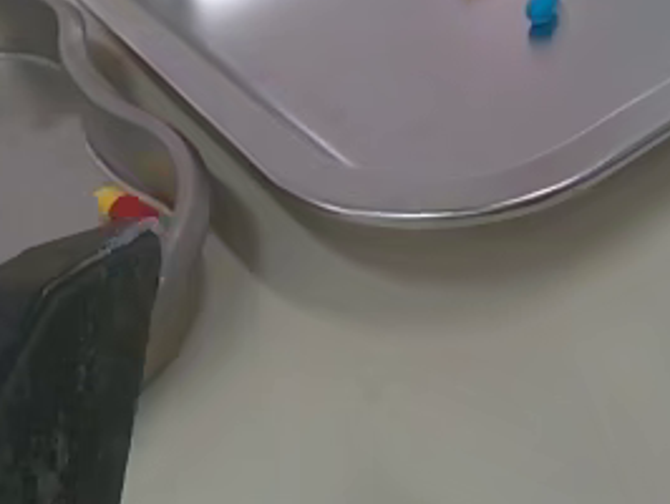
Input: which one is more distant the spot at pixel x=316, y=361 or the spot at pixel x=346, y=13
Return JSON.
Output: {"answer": "spot at pixel x=346, y=13"}
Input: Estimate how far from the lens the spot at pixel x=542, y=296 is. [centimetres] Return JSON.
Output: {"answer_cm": 19.0}
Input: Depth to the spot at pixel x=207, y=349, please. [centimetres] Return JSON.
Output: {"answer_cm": 19.6}
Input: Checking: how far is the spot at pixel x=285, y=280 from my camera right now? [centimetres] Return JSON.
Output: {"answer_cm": 20.5}
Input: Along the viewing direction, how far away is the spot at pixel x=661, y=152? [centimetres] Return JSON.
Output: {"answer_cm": 21.3}
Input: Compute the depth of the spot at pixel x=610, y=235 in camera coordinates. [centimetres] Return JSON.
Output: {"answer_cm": 19.8}
